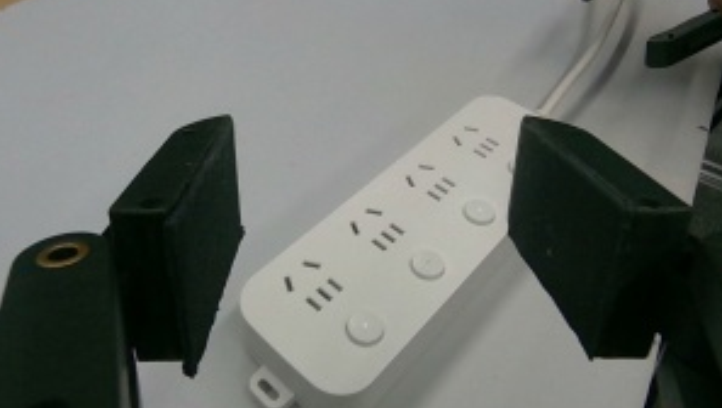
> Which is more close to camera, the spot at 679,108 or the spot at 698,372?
The spot at 698,372 is the nearer one.
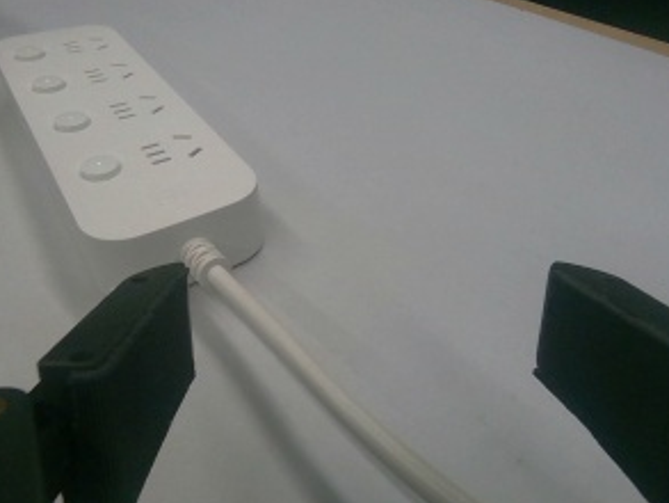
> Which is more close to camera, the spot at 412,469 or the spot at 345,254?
The spot at 412,469 is the nearer one.
